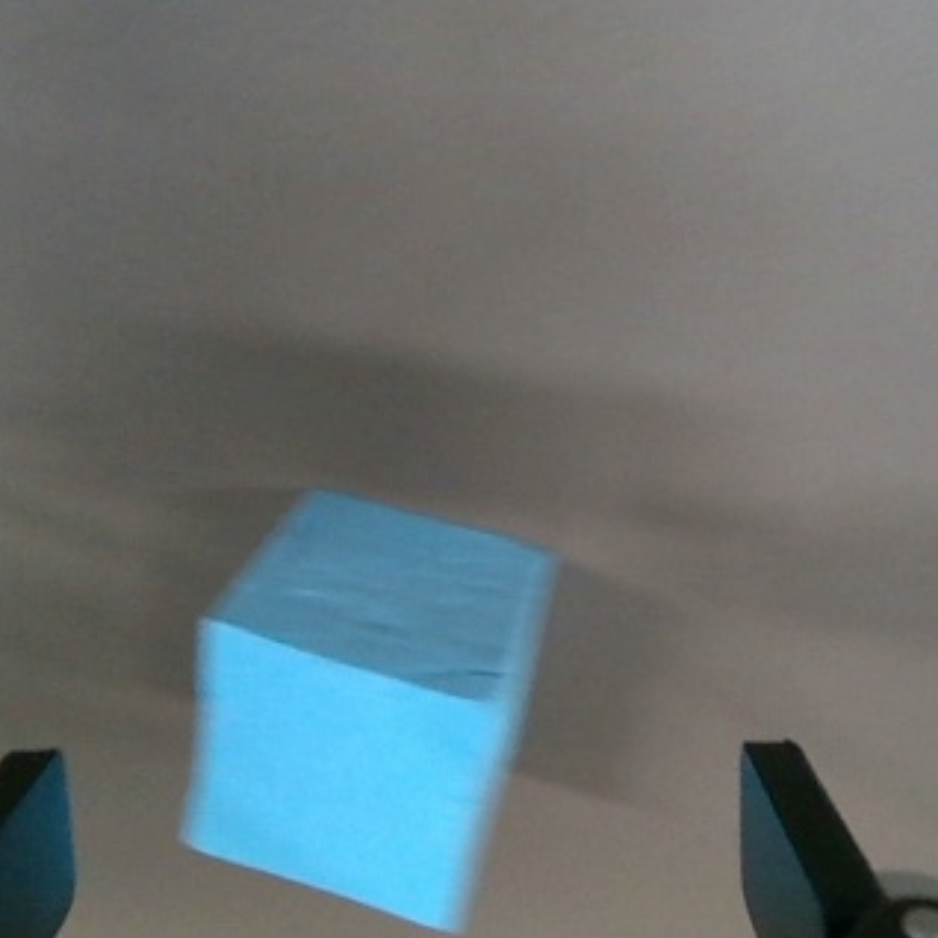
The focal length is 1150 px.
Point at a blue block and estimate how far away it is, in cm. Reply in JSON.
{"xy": [367, 656], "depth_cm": 21.1}
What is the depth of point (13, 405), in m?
0.288
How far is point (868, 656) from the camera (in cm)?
25.9
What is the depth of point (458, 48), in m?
0.234
